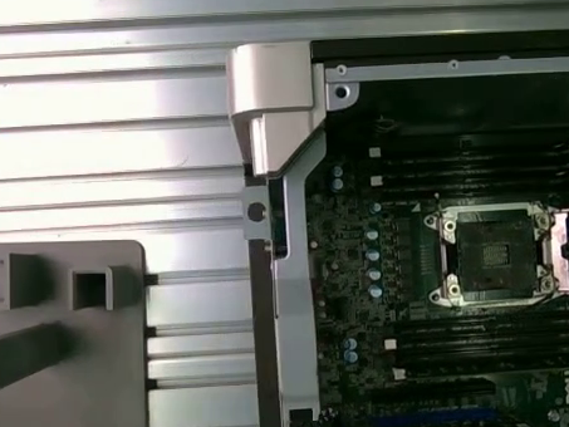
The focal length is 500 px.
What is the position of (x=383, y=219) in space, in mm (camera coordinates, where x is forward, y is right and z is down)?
(366, 73, 4)

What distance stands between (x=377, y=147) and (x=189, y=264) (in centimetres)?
16.4

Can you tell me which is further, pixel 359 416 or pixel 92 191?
pixel 92 191

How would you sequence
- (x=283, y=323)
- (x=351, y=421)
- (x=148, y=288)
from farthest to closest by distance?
1. (x=148, y=288)
2. (x=351, y=421)
3. (x=283, y=323)

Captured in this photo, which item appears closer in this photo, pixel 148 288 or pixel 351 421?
pixel 351 421

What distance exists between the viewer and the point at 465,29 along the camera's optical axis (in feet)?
1.302

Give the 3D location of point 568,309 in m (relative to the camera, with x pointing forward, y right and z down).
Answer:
(0.362, 0.209, 0.071)

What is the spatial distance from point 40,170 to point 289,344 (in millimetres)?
272

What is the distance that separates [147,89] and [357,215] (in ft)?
0.614

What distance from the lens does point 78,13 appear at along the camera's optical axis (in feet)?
1.288

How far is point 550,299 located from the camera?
0.363m

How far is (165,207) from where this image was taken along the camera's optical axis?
0.382 meters

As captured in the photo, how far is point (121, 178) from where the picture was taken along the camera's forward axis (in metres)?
0.384

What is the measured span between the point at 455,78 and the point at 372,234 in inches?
5.91

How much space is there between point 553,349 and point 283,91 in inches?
11.15

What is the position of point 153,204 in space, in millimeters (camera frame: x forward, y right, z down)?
(382, -100, -7)

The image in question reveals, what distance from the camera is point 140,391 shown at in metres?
0.364

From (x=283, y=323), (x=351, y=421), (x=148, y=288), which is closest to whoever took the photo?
(x=283, y=323)

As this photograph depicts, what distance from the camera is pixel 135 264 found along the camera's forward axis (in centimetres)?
37.3

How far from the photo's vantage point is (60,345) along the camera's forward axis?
0.364m

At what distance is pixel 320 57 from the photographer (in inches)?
8.64

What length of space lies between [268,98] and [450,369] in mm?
249

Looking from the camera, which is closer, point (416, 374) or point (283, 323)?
point (283, 323)
